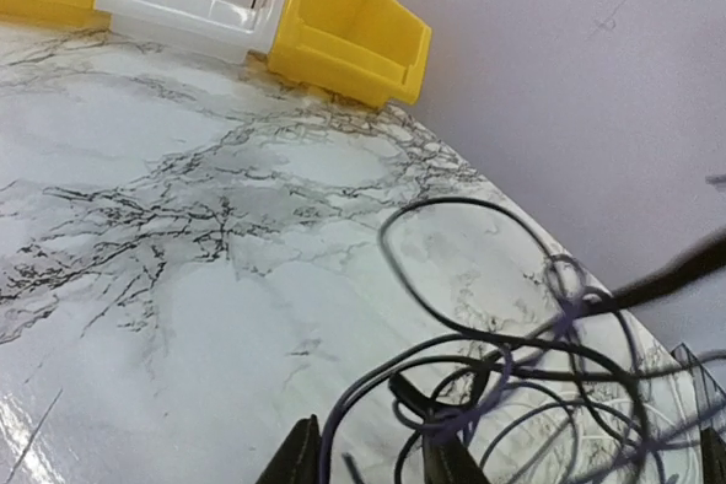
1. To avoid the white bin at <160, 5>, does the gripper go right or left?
Right
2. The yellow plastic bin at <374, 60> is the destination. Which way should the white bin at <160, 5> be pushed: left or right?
Right
